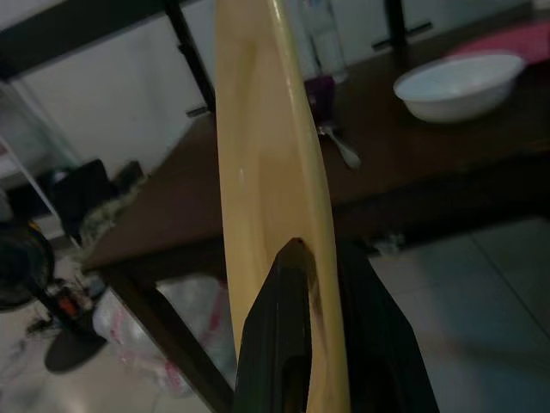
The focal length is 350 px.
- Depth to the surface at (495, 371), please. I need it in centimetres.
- Roughly 79.1 centimetres
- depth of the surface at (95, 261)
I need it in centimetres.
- Roughly 49.6 centimetres
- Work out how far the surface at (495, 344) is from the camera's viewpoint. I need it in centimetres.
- Roughly 82.4 centimetres
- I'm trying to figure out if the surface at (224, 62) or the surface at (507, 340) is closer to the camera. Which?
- The surface at (224, 62)
